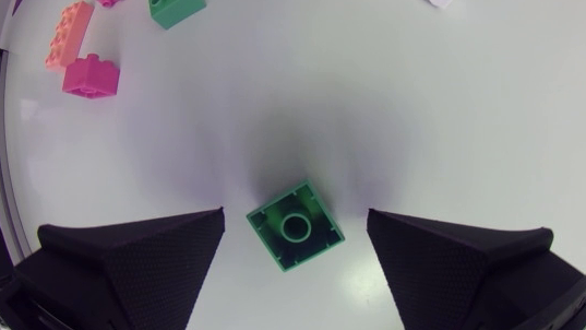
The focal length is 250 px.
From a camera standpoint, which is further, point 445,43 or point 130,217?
point 130,217

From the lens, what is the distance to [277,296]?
12.8cm

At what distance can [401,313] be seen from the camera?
0.08 meters

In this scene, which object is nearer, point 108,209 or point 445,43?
point 445,43

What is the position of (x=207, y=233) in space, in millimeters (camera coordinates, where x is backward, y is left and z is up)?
(-95, 35, -28)

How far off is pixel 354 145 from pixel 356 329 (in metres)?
0.11

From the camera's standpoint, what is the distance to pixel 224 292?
5.18 inches

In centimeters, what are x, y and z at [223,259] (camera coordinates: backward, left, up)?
(-13.0, 4.0, -5.4)

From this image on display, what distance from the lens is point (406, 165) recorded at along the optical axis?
11.9cm

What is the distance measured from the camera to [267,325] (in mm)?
130

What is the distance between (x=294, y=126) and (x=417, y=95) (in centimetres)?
6.8

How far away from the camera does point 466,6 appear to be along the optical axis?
0.361 feet

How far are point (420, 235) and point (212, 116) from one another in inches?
4.46

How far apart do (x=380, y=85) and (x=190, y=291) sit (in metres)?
0.13

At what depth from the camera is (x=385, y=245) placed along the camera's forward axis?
0.314 feet

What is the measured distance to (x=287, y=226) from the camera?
4.21 inches

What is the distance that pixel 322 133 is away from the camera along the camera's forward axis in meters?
0.12

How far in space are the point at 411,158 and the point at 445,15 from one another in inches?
3.76

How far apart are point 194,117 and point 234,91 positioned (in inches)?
1.05

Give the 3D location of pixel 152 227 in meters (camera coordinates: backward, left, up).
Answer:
(-0.065, 0.043, -0.020)
